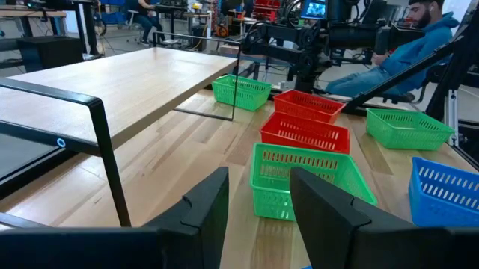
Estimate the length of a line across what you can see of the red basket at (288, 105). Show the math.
Physical size: about 15.5 cm
Edge pixels: (274, 97), (339, 114)
Size in pixels = sqrt((339 - 274)^2 + (114 - 97)^2) = 67 px
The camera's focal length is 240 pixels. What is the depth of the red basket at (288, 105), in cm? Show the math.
Distance = focal length * physical size / size in pixels = 240 * 15.5 / 67 = 55.5 cm
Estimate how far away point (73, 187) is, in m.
0.34
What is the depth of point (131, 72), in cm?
34.6
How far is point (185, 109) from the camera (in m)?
0.62
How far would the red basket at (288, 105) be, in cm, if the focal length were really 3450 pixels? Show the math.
Distance = focal length * physical size / size in pixels = 3450 * 15.5 / 67 = 798.1 cm
